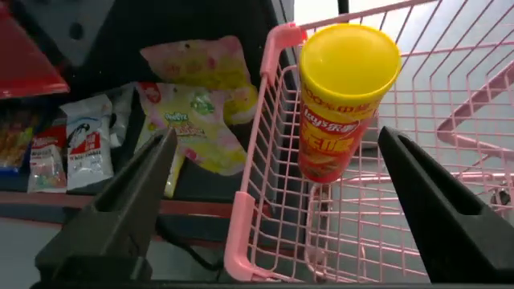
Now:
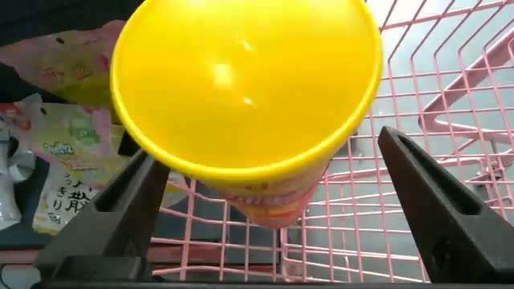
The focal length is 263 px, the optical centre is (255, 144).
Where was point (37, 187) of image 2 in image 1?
[127, 152]
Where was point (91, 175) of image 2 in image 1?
[186, 141]
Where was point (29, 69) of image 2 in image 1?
[158, 63]
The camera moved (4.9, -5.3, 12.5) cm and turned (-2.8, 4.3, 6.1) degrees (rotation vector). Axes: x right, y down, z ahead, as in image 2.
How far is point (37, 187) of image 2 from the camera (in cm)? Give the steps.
In image 1: (127, 152)
Lens distortion: small
Corrected for the turn = (127, 152) rotated by (2.8, -4.3, -6.1) degrees = (103, 154)
Shift in x = 103 - 37 = 66 px
Pixels from centre = 103 - 255 = -152 px
Depth = (focal length * move right - pixels from centre * move ahead) / shift = (263 * 4.9 - (-152) * 12.5) / 66 = (1288.7 - (-1900)) / 66 = 3188.7 / 66 = 48.3 cm
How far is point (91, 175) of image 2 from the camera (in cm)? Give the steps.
In image 1: (186, 141)
Lens distortion: small
Corrected for the turn = (186, 141) rotated by (2.8, -4.3, -6.1) degrees = (164, 137)
Shift in x = 164 - 91 = 73 px
Pixels from centre = 164 - 255 = -91 px
Depth = (focal length * move right - pixels from centre * move ahead) / shift = (263 * 4.9 - (-91) * 12.5) / 73 = (1288.7 - (-1137.5)) / 73 = 2426.2 / 73 = 33.2 cm
